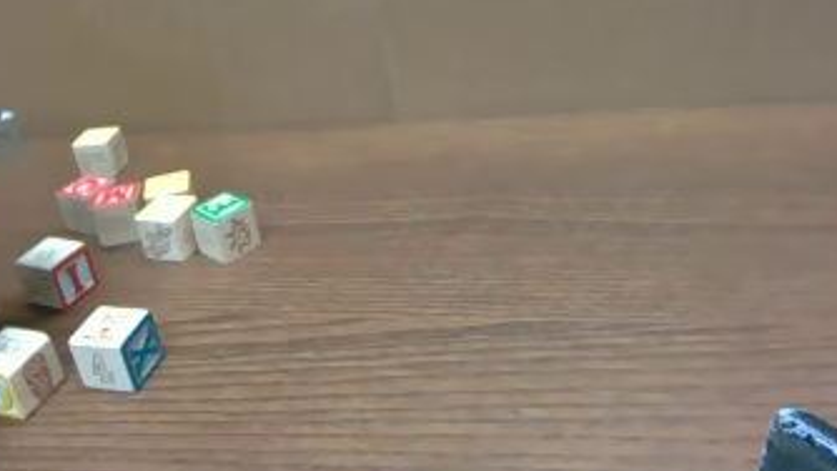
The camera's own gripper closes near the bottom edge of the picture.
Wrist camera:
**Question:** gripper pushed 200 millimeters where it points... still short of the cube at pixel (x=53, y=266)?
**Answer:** Yes.

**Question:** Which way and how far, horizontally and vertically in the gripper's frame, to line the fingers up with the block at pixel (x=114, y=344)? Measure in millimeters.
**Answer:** 120 millimeters to the left and 174 millimeters down.

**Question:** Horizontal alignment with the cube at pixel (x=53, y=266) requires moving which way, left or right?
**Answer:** Left.

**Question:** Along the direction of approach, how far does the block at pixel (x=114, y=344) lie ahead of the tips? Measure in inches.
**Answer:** Approximately 9.6 inches.

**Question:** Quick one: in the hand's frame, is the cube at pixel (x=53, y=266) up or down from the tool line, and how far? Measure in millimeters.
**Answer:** 182 millimeters down.

